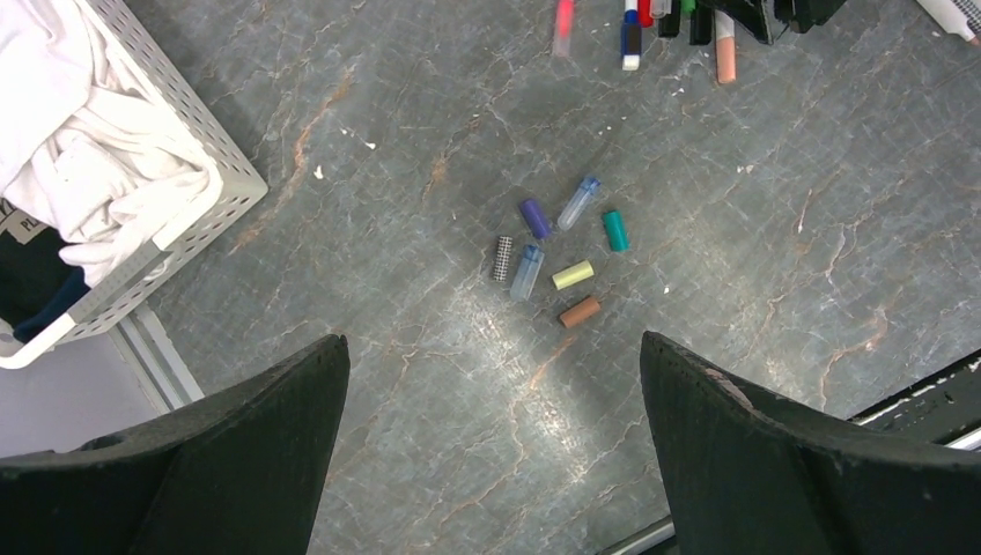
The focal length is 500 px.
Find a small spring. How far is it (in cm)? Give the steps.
Position in the image: (502, 260)
Edge pixels: (498, 281), (506, 236)
Apparent size = √((506 − 498)² + (281 − 236)²) = 46 px
Actual size ≈ 3.6 cm
Depth = focal length × actual size ÷ apparent size = 500 × 3.6 ÷ 46 = 39.1 cm
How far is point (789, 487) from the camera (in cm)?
7.2
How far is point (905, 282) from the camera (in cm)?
37.8
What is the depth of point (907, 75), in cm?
36.7
